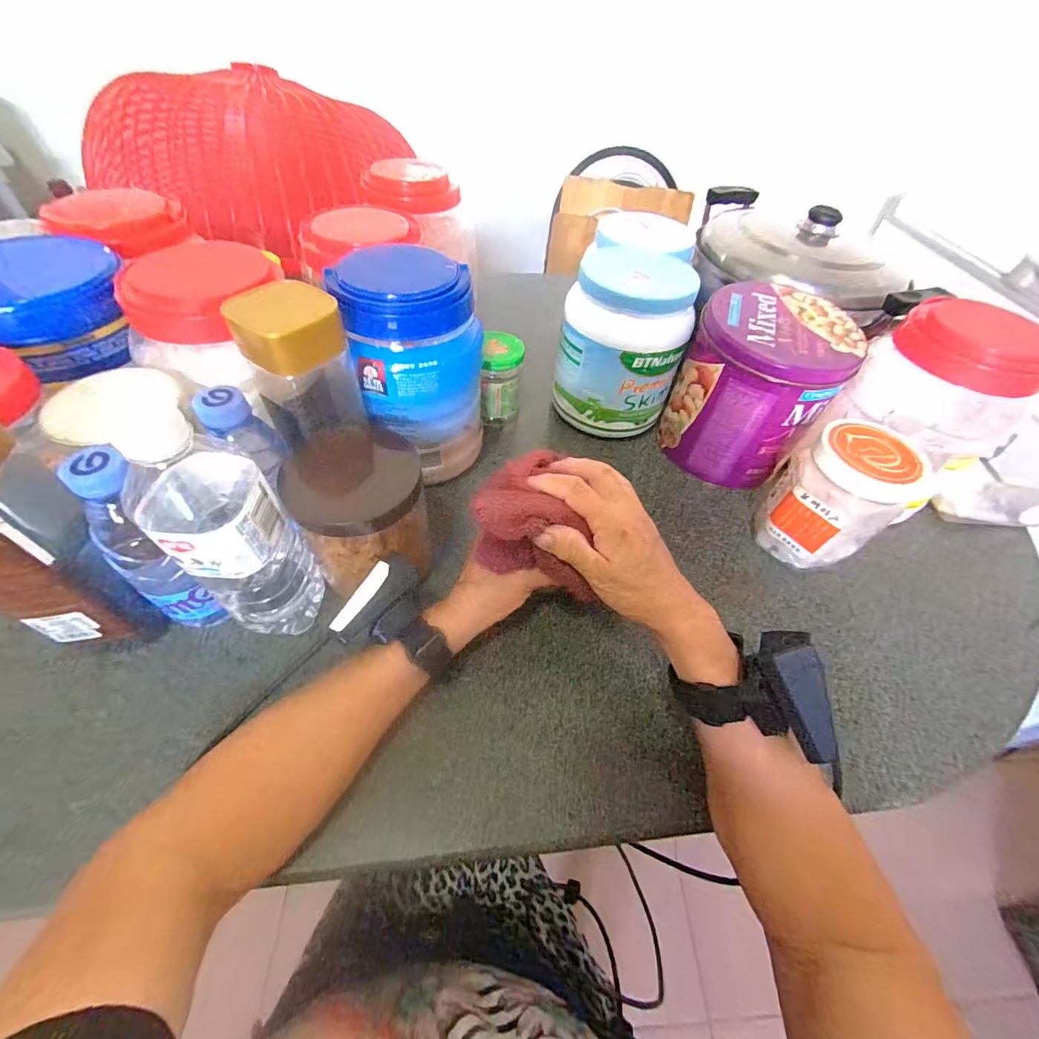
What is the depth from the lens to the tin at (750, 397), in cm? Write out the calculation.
Opposite edges: (800, 289), (722, 487)
True span across the view ≈ 23.4 cm
Span in pixels = √((800 − 722)² + (487 − 289)²) = 213 px
Focal length ≈ 440 px
Depth = focal length × true span ÷ span in pixels = 440 × 23.4 ÷ 213 = 48.3 cm
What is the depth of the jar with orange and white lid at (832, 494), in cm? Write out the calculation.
Opposite edges: (763, 549), (908, 441)
True span across the view ≈ 17.4 cm
Span in pixels = √((908 − 763)² + (549 − 441)²) = 181 px
Depth = focal length × true span ÷ span in pixels = 440 × 17.4 ÷ 181 = 42.3 cm
